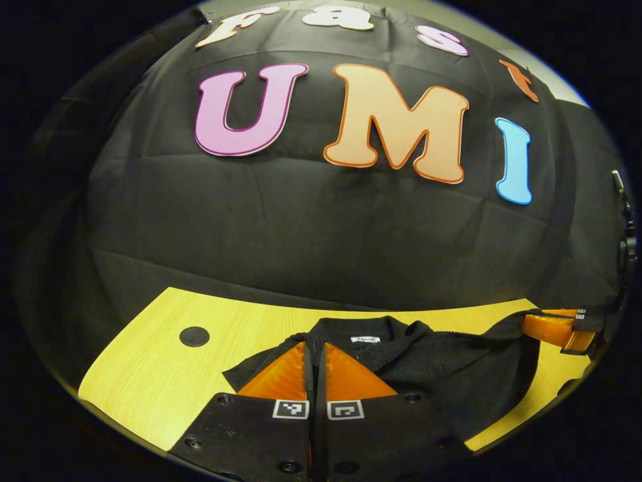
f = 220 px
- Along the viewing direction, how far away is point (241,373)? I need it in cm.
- Maybe 19.6 cm.
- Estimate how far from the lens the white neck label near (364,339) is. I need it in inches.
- About 11.6 in.
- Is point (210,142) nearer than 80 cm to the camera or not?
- yes
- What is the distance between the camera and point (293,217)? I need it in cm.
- I'd estimate 40.8 cm.
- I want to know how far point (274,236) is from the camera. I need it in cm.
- Maybe 41.8 cm.
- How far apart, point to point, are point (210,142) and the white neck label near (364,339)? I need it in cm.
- 54.4 cm or so.
